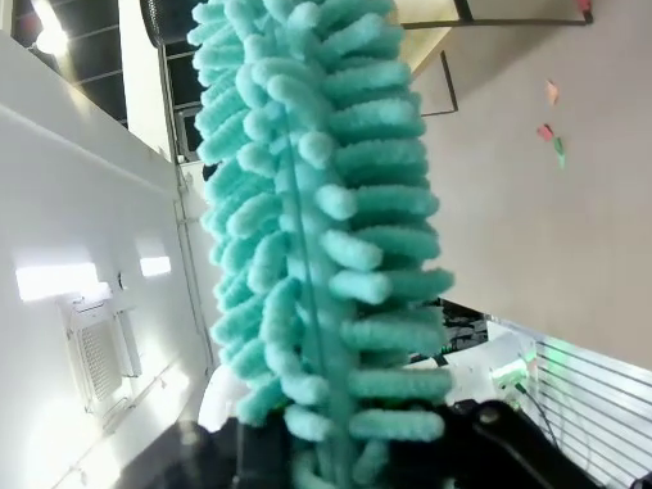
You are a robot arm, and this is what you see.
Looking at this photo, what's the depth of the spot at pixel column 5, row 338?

196.4 cm

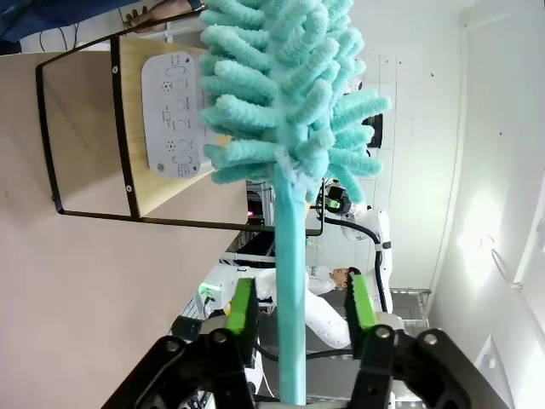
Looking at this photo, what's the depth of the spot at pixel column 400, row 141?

328.1 cm

